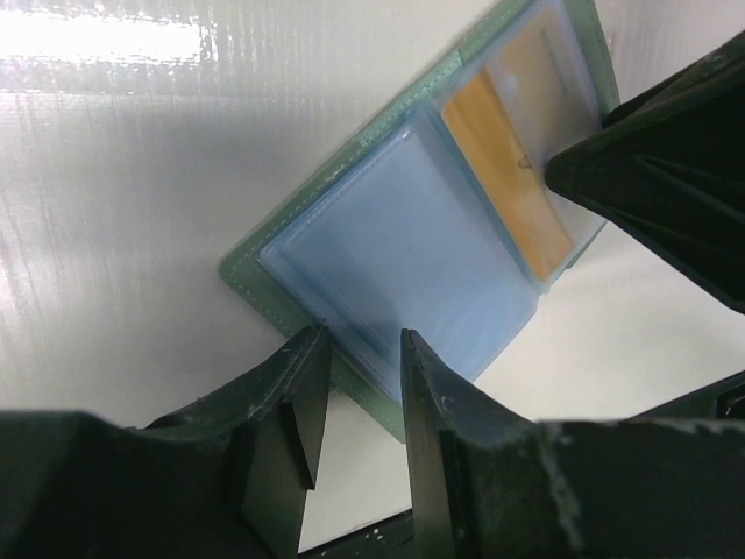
For alignment with the grey-green cover near [241, 270], what lateral step should the arm take? Give it in cm.
left: 3.4
How much further along its pointing direction must the tool tip go to reach the level of the grey-green cover near [241, 270]? Give it in cm.
0.8
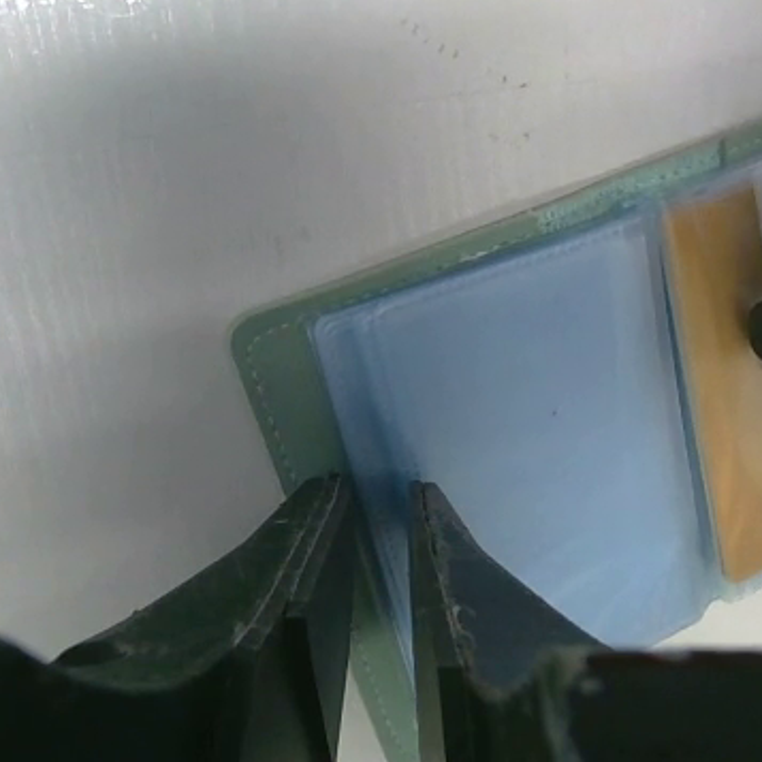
For alignment with the grey-green cover near [272, 346], what lateral step should the arm take? Give it in cm.
left: 1.5
How much further along its pointing direction must the tool tip go to reach the level of the grey-green cover near [272, 346]? Give it in cm.
1.5
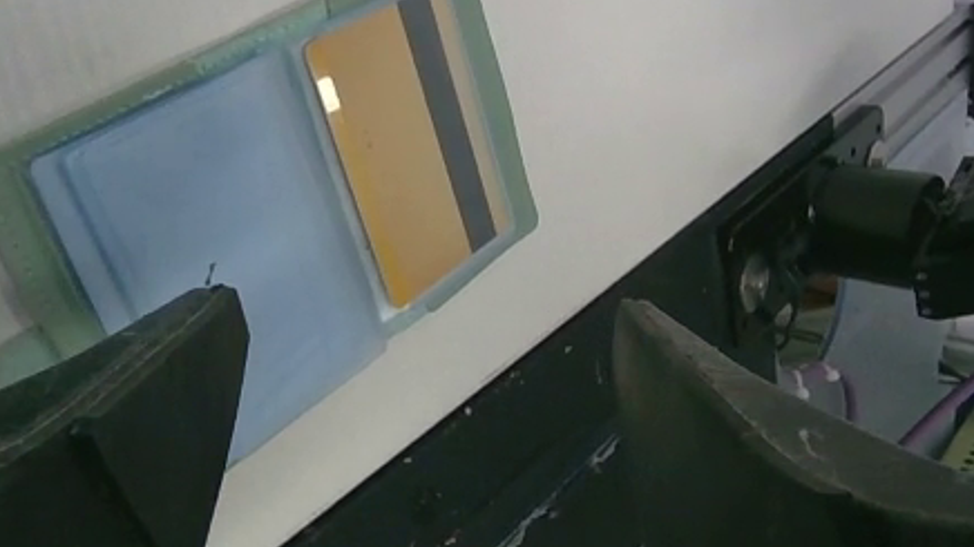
For alignment with the gold credit card near [389, 72], what lateral step should the arm take? Give it in cm.
left: 1.0
How much further along its pointing direction must the tool tip go to reach the level of the gold credit card near [389, 72]? Give it in cm.
11.1
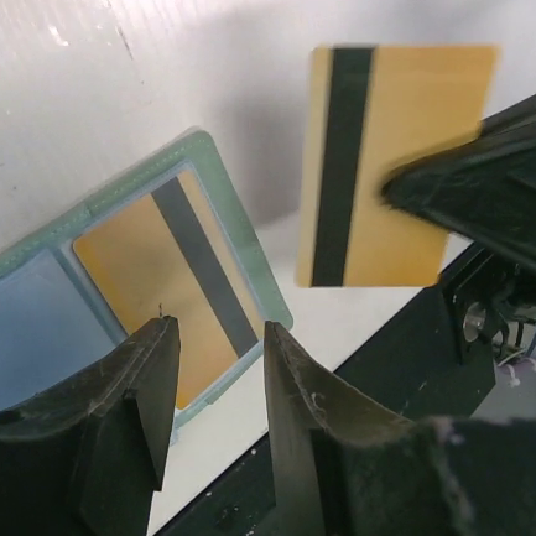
For alignment with the gold credit card near [159, 259], what lateral step should the arm take? Give it in cm.
left: 2.1
How much further along its pointing direction must the tool tip go to reach the level of the gold credit card near [159, 259]? Give it in cm.
4.1
